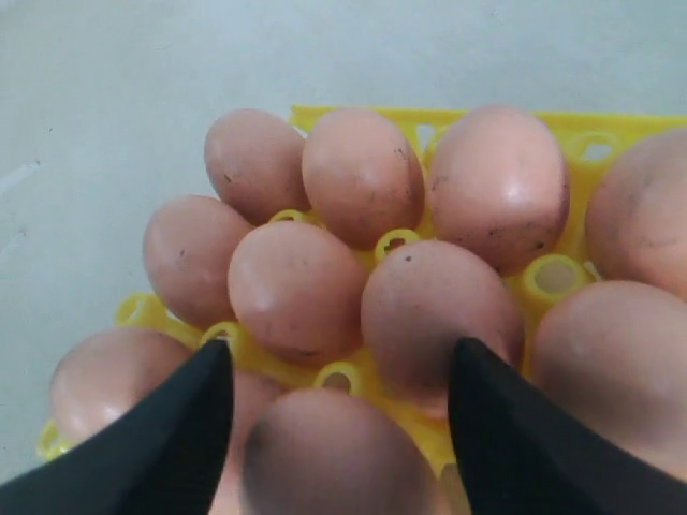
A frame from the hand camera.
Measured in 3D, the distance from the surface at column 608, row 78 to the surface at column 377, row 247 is 149 millimeters.
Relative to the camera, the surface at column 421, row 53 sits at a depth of 308 millimeters.
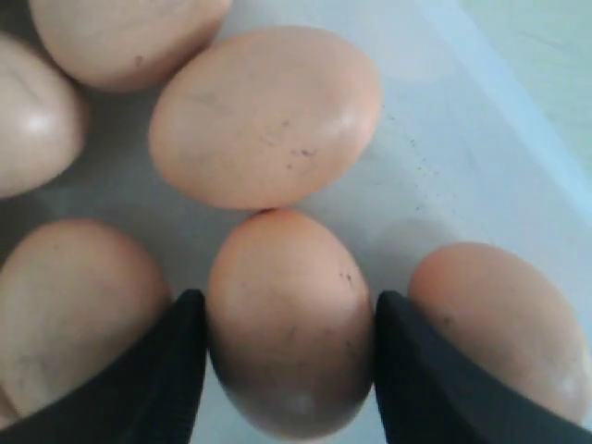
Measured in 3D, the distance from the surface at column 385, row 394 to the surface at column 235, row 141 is 68 millimeters.
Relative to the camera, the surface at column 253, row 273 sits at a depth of 99 millimeters.
